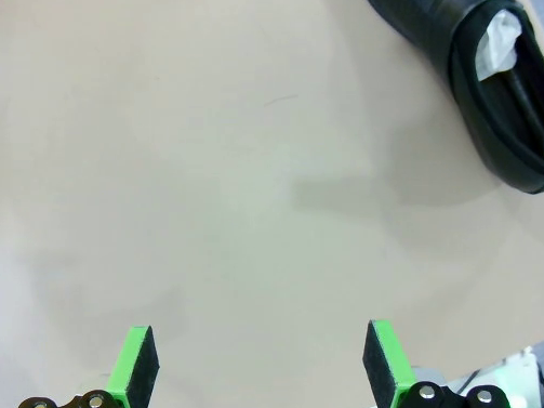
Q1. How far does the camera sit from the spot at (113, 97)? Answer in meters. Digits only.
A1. 0.340

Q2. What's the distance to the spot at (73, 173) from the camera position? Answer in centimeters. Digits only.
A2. 36.4

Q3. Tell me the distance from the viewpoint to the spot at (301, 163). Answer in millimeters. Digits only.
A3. 320

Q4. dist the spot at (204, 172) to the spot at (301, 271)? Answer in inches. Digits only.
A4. 4.7

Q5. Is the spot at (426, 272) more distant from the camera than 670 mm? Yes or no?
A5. No.

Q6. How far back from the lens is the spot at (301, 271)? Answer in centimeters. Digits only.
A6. 33.8

